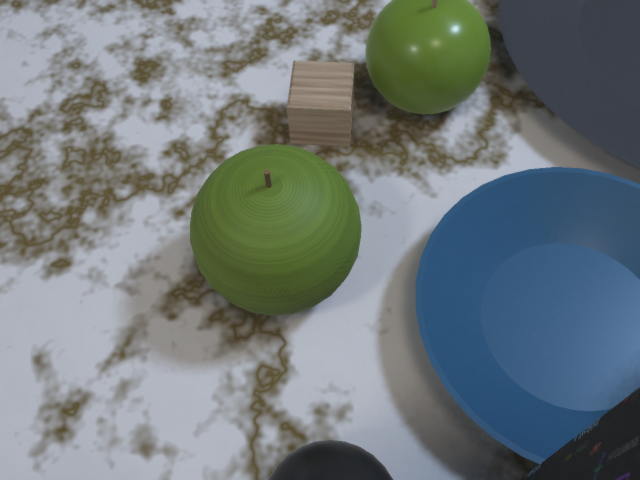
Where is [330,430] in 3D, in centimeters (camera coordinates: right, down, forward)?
(0.5, 8.8, 31.0)

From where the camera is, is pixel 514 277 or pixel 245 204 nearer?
pixel 245 204

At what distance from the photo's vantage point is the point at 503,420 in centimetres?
29.2

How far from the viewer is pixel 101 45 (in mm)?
437

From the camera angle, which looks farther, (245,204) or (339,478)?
(245,204)

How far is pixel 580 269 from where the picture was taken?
0.343m

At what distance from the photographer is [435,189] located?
1.227 ft

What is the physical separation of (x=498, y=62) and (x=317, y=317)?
206mm

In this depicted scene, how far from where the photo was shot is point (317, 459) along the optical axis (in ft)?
0.833

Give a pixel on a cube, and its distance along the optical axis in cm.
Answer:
(321,103), 36.2 cm

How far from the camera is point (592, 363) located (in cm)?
31.8

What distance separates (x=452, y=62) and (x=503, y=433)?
188mm

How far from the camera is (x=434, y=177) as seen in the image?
37.8 centimetres

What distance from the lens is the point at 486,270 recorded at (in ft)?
1.121

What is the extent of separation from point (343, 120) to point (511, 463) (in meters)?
0.195

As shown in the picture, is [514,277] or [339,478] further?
[514,277]

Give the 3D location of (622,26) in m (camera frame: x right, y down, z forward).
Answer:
(0.194, -0.137, 0.427)

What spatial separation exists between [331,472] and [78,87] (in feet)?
0.967
